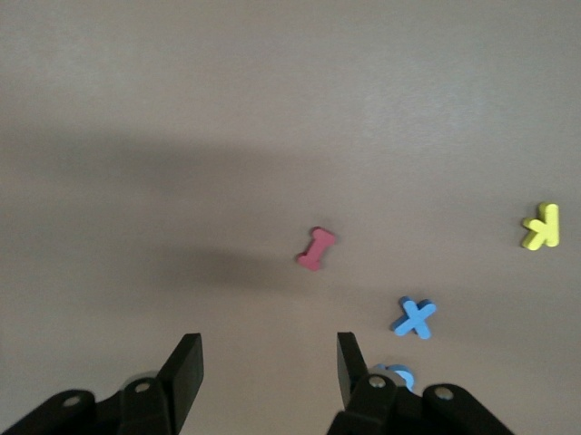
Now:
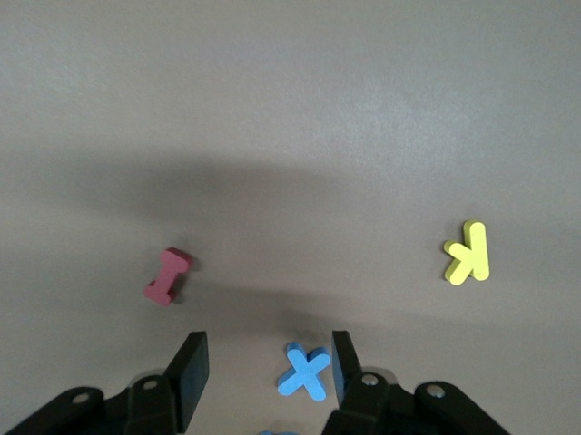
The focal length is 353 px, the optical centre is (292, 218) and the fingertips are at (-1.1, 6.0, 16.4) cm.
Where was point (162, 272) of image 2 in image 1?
[313, 245]
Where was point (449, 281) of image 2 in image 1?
[527, 248]
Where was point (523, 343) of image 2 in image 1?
out of view
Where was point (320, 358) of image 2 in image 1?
[428, 307]
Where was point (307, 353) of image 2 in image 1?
[417, 304]
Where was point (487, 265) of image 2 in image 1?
[557, 235]
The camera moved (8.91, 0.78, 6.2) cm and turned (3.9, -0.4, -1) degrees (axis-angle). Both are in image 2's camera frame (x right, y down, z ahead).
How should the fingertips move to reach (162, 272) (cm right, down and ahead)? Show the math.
In image 1: (313, 245)
Lens distortion: small
With the camera's turn undone = (313, 245) rotated by (-3.9, 0.4, 1) degrees = (315, 270)
Parallax in x = 315 - 162 = 153 px
Pixels from centre = 315 - 292 = 23 px
Depth = (focal length * move right - pixels from centre * move ahead) / parallax = (353 * 8.91 - 23 * 6.2) / 153 = (3145.23 - 142.6) / 153 = 3002.63 / 153 = 19.6 cm
Right of the camera = (x - centre x) * depth / focal length = (162 - 292) * 19.6 / 353 = -7.2 cm
Down from the camera = (y - centre y) * depth / focal length = (272 - 218) * 19.6 / 353 = 3.0 cm
Offset = (right, down, depth) - fingertips = (-7.2, 3.0, 19.6) - (-1.1, 6.0, 16.4) = (-6.1, -3.0, 3.2) cm
Would closing now pinch that exact spot? no
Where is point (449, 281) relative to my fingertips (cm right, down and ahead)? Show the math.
In image 1: (527, 248)
Lens distortion: small
With the camera's turn undone = (527, 248) rotated by (-3.9, 0.4, 1) degrees = (532, 277)
Parallax in x = 532 - 449 = 83 px
Pixels from centre = 532 - 292 = 240 px
Depth = (focal length * move right - pixels from centre * move ahead) / parallax = (353 * 8.91 - 240 * 6.2) / 83 = (3145.23 - 1488) / 83 = 1657.23 / 83 = 20.0 cm
Right of the camera = (x - centre x) * depth / focal length = (449 - 292) * 20.0 / 353 = 8.9 cm
Down from the camera = (y - centre y) * depth / focal length = (281 - 218) * 20.0 / 353 = 3.6 cm
Offset = (right, down, depth) - fingertips = (8.9, 3.6, 20.0) - (-1.1, 6.0, 16.4) = (10.0, -2.4, 3.6) cm
Would closing now pinch that exact spot? no
